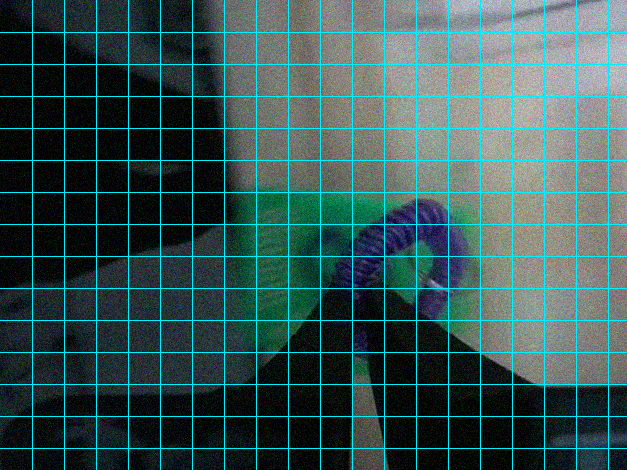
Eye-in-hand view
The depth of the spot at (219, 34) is 353 millimetres.
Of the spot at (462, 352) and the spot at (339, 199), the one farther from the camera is the spot at (339, 199).
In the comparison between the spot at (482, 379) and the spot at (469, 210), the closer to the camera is the spot at (482, 379).
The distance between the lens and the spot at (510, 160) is 262 millimetres.
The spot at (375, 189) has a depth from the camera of 307 millimetres.
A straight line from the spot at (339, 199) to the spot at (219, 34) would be 179 millimetres long.
